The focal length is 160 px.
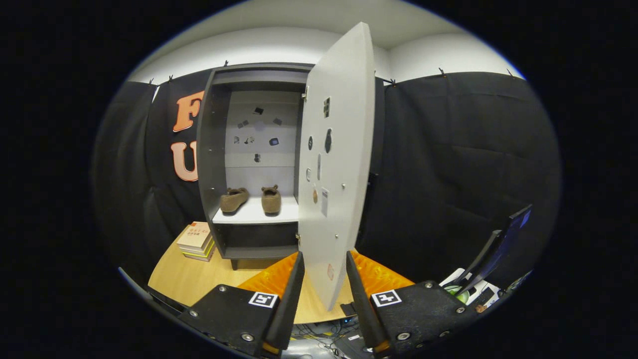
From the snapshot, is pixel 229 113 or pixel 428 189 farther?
pixel 428 189

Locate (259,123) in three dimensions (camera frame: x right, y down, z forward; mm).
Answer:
(-301, -341, 682)

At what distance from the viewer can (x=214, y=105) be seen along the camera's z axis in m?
0.43

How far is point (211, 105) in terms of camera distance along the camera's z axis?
41.0 cm

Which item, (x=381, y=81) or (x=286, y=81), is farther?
(x=381, y=81)

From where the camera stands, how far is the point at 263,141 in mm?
711

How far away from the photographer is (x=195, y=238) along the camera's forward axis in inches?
23.02

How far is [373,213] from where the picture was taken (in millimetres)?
1160

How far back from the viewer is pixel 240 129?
65.9 centimetres

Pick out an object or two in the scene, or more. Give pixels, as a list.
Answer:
- open cabinet door (339,164)
- table (184,279)

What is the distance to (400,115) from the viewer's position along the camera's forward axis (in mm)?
945

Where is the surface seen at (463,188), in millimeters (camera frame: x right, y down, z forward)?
(711, 15, 604)

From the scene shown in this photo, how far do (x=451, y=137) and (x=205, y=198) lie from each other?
3.805 feet

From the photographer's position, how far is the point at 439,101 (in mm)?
643

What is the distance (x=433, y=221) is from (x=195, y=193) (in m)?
1.52

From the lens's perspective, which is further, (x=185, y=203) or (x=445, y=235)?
(x=185, y=203)

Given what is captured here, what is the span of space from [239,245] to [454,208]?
1080 mm

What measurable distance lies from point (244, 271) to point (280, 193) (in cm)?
47.8
